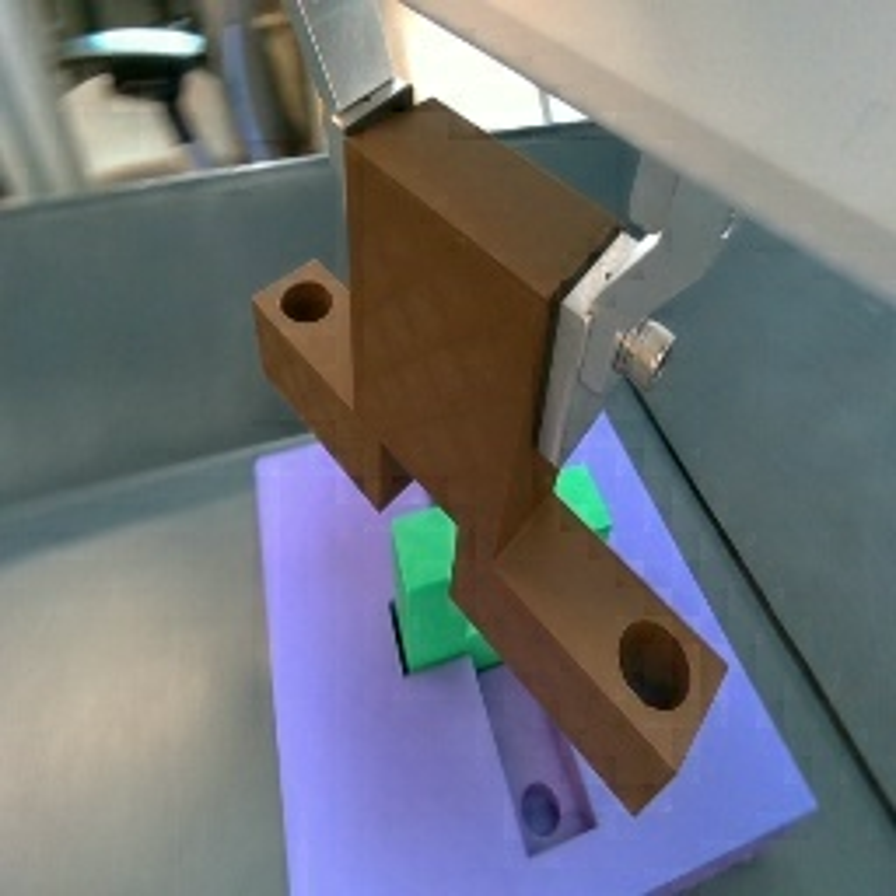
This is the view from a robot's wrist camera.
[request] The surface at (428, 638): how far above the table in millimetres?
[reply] About 73 millimeters.
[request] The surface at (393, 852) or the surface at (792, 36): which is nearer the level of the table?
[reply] The surface at (393, 852).
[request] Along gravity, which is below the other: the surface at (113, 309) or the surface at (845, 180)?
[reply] The surface at (113, 309).
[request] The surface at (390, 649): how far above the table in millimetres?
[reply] About 54 millimeters.
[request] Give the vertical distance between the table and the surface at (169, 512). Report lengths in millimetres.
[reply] About 0 millimeters.
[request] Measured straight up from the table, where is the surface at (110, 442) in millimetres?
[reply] About 25 millimeters.
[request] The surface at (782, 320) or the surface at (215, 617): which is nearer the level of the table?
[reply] The surface at (215, 617).
